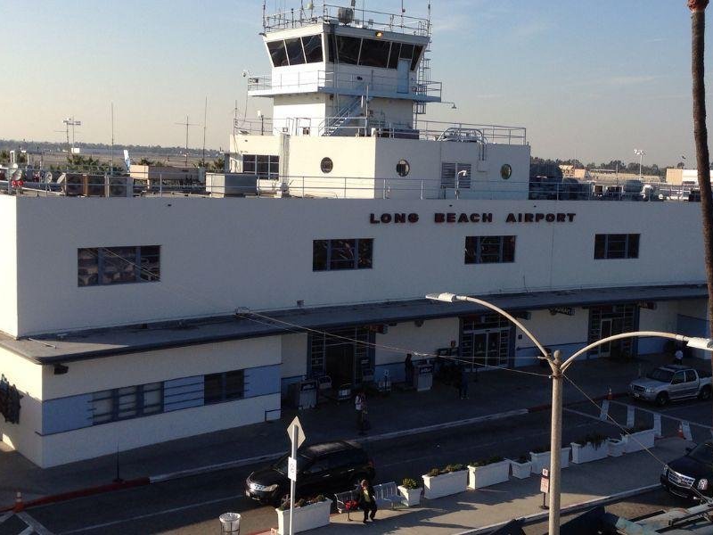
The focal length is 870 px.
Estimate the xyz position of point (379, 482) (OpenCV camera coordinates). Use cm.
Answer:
(62, 580, 2347)

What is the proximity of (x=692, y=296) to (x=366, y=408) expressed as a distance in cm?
1715

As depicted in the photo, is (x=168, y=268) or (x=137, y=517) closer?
(x=137, y=517)

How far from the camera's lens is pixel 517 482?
23.4 m

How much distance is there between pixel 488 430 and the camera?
93.6 feet

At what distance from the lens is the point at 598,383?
3457 centimetres

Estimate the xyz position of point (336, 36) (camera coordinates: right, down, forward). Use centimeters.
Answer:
(-88, -1031, 3895)

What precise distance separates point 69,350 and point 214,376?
188 inches

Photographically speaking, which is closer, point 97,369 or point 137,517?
point 137,517

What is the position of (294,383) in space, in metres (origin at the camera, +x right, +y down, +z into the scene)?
(-2.14, 4.06, 30.58)

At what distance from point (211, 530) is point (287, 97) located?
26.2 m

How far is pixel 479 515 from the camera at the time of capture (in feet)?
69.0

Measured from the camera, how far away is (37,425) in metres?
24.5

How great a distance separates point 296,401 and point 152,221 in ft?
25.7

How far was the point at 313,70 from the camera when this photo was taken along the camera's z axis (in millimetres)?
40277

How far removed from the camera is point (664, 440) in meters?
27.3

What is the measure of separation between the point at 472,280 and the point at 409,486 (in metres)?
14.8

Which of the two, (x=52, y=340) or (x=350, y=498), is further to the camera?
(x=52, y=340)

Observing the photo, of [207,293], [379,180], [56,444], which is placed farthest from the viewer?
[379,180]

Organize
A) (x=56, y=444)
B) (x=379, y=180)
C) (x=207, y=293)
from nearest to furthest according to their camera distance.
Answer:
(x=56, y=444) → (x=207, y=293) → (x=379, y=180)

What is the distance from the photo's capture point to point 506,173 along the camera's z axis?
38.1 meters

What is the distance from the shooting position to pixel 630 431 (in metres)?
26.7

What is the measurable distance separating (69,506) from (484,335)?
746 inches
